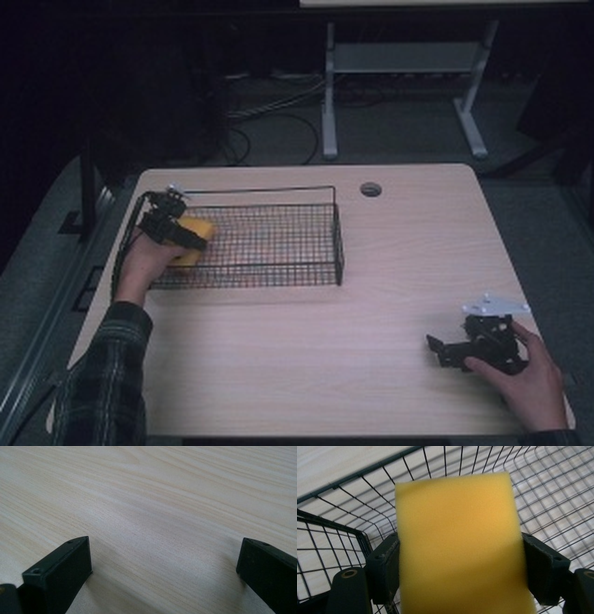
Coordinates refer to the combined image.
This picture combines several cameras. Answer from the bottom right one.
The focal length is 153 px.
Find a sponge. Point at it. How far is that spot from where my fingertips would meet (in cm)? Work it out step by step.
Where the fingertips would meet: at (458, 540), depth ≈ 11.4 cm
Sponge: at (458, 543), depth ≈ 8.3 cm
Ahead = object depth - fingertip depth = 8.3 - 11.4 = -3.1 cm
Right of the fingertips ≈ -0.3 cm
Down from the fingertips ≈ 0.0 cm
Total distance = √(ahead² + right² + down²) = √((-3.1)² + (-0.3)² + 0.0²) = 3.1 cm
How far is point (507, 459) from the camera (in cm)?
16.4
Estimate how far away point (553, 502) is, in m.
0.15
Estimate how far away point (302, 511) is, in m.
0.09
